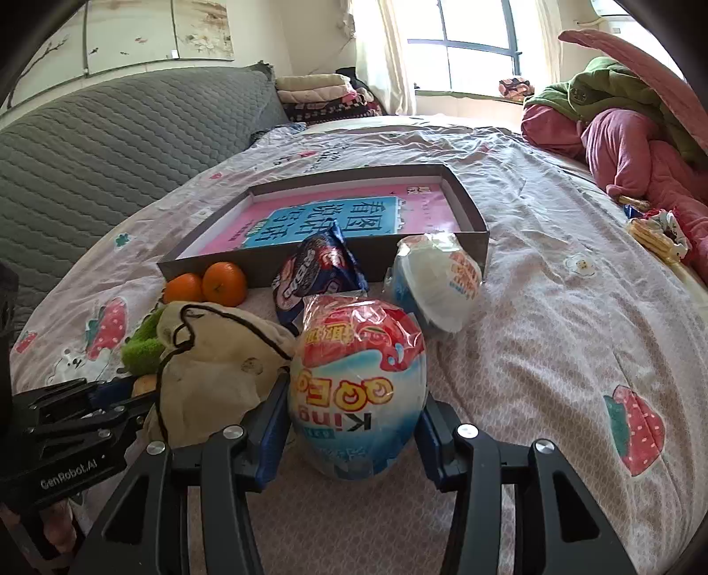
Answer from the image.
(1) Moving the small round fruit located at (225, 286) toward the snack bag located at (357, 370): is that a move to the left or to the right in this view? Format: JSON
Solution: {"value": "right"}
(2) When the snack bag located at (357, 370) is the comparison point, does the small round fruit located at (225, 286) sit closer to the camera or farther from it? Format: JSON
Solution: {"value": "farther"}
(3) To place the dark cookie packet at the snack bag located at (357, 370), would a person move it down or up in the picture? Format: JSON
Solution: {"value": "down"}
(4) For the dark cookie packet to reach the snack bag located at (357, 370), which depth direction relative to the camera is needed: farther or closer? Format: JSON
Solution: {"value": "closer"}
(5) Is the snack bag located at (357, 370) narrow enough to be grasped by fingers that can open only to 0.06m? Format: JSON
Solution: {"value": true}
